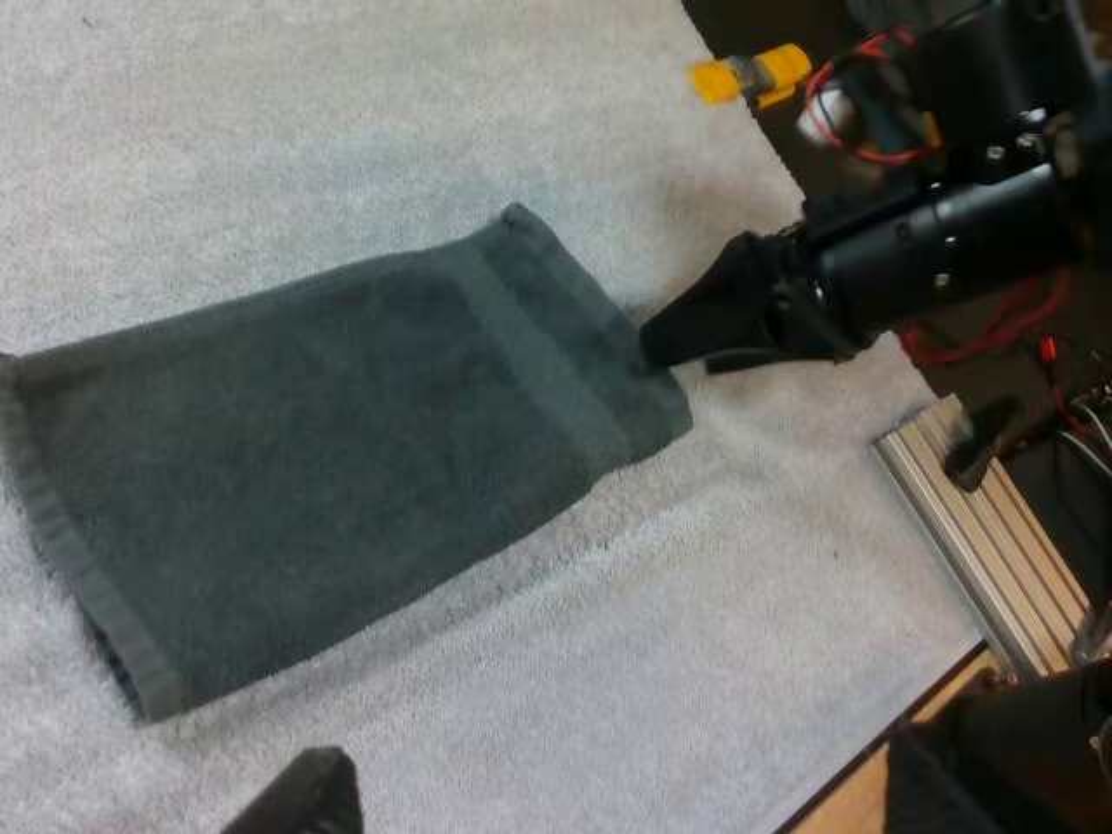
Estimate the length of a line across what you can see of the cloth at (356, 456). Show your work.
Real size ≈ 14.3 cm
Edge pixels: (283, 287), (416, 595)
Apparent size = √((416 - 283)² + (595 - 287)²) = 335 px
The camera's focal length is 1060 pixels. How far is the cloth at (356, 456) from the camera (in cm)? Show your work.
Depth = focal length · real size / apparent size = 1060 · 14.3 / 335 = 45.2 cm
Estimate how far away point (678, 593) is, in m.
0.50
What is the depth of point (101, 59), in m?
0.45
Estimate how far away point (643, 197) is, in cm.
59.1
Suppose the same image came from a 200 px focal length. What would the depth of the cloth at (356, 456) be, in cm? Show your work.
Depth = focal length · real size / apparent size = 200 · 14.3 / 335 = 8.5 cm
